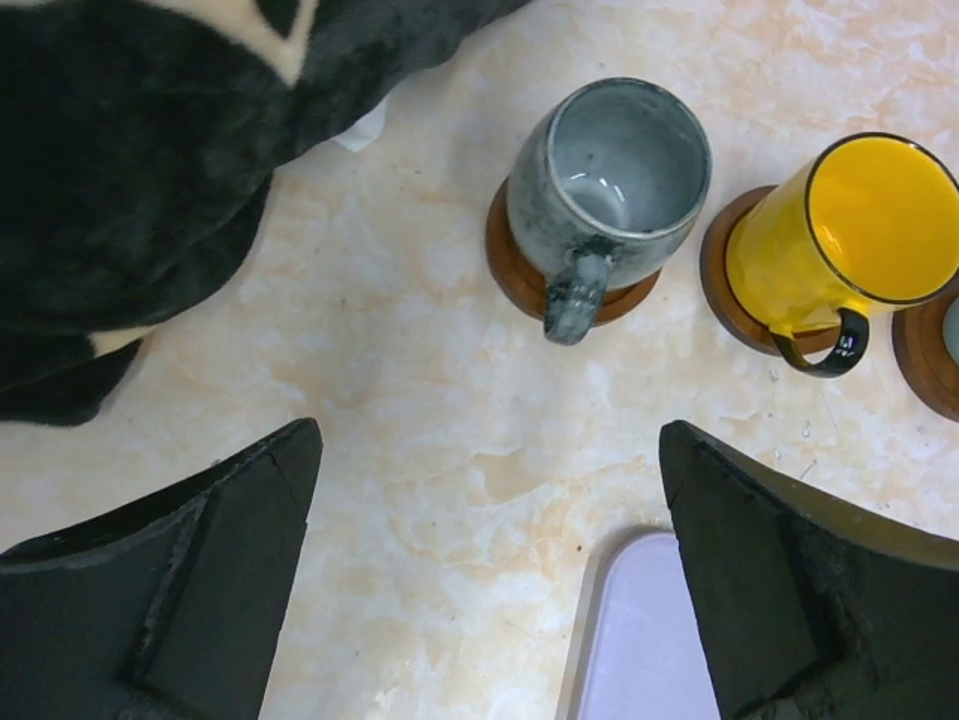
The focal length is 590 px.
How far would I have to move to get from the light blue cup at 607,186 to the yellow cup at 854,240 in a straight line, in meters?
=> 0.145 m
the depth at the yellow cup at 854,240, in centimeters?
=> 33.4 cm
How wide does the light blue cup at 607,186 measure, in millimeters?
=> 102 mm
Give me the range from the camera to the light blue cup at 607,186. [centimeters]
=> 34.3 cm
